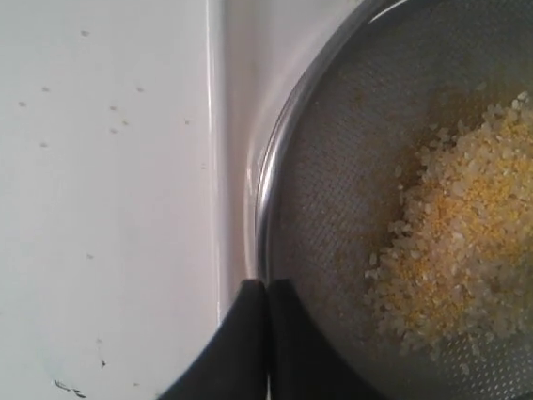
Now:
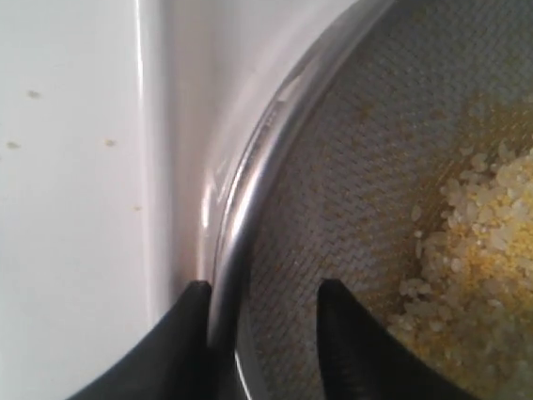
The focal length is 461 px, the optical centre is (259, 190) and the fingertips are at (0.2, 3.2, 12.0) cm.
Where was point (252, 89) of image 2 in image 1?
[280, 84]
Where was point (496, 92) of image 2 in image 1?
[455, 85]
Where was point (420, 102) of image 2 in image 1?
[399, 92]
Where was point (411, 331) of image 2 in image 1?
[397, 259]
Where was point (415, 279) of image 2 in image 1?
[400, 220]
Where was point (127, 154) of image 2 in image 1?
[198, 131]
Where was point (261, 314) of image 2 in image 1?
[287, 242]
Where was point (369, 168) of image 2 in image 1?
[364, 140]
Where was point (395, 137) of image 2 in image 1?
[381, 118]
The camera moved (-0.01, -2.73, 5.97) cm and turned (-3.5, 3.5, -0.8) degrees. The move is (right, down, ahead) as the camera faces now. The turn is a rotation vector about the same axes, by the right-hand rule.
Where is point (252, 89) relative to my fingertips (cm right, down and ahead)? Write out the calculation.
Same point in image 1: (280, 84)
Lens distortion: small
With the camera's turn undone = (280, 84) rotated by (3.5, -3.5, 0.8) degrees = (254, 54)
Parallax in y = 54 - 89 = -35 px
Pixels from centre = 54 - 190 = -136 px
Depth = (focal length * move down - pixels from centre * move ahead) / parallax = (461 * (-2.73) - (-136) * 5.97) / (-35) = (-1258.53 - (-811.92)) / (-35) = -446.61 / (-35) = 12.8 cm
Right of the camera = (x - centre x) * depth / focal length = (252 - 259) * 12.8 / 461 = -0.2 cm
Down from the camera = (y - centre y) * depth / focal length = (89 - 190) * 12.8 / 461 = -2.8 cm
From the fingertips = (right, down, depth) - fingertips = (-0.2, -2.8, 12.8) - (0.2, 3.2, 12.0) = (-0.4, -6.0, 0.8) cm
Would the fingertips close on that exact spot? no
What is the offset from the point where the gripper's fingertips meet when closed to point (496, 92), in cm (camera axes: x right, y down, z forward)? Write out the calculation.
Same point in image 1: (455, 85)
Lens distortion: small
With the camera's turn undone = (455, 85) rotated by (3.5, -3.5, 0.8) degrees = (427, 60)
Parallax in x = 427 - 496 = -69 px
Pixels from centre = 427 - 259 = 168 px
Depth = (focal length * move right - pixels from centre * move ahead) / parallax = (461 * (-0.01) - 168 * 5.97) / (-69) = (-4.61 - 1002.96) / (-69) = -1007.57 / (-69) = 14.6 cm
Right of the camera = (x - centre x) * depth / focal length = (496 - 259) * 14.6 / 461 = 7.5 cm
Down from the camera = (y - centre y) * depth / focal length = (92 - 190) * 14.6 / 461 = -3.1 cm
From the fingertips = (right, down, depth) - fingertips = (7.5, -3.1, 14.6) - (0.2, 3.2, 12.0) = (7.3, -6.3, 2.6) cm
Would the fingertips close on that exact spot? no
